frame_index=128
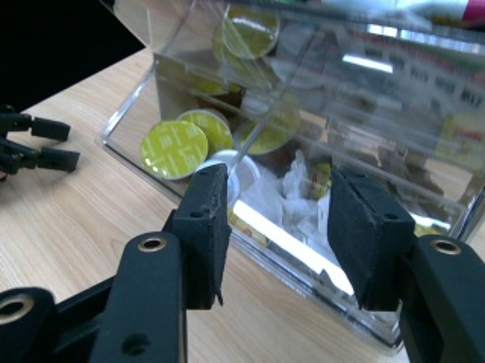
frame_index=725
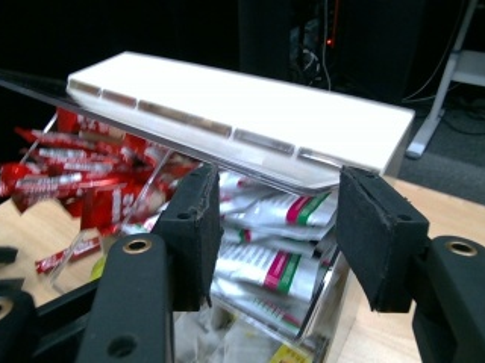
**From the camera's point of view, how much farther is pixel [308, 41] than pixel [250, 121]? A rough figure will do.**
154 cm

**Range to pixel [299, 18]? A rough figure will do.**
163 cm

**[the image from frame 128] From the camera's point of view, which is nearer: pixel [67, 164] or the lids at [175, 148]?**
the lids at [175, 148]

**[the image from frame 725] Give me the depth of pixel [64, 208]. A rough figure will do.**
22 cm

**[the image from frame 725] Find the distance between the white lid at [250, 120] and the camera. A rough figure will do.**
20 cm

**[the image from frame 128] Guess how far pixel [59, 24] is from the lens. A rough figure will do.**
99 cm

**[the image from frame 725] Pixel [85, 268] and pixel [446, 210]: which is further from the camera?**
pixel [446, 210]

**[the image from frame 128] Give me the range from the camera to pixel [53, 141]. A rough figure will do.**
44 cm

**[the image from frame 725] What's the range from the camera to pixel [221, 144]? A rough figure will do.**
20 cm

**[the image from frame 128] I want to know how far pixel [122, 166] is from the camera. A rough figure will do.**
39 cm

